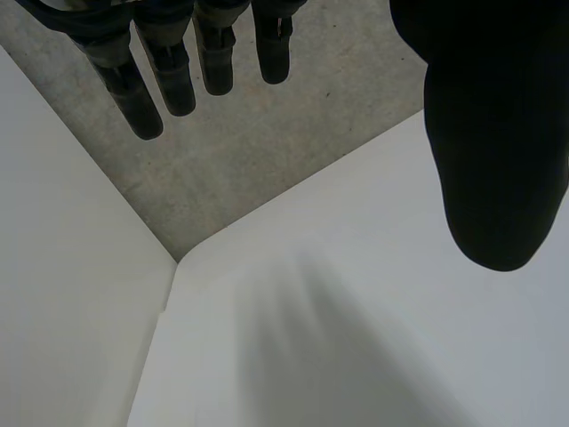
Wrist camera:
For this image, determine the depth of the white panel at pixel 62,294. Close to 33.6 centimeters.
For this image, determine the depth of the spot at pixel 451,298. Close to 25.1 centimeters.
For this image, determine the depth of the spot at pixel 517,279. Close to 23.4 centimeters.
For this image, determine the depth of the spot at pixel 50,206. Close to 38.3 centimeters.
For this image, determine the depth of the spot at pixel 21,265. Close to 31.0 centimeters.
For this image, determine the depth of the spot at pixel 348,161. Close to 55.8 centimeters.
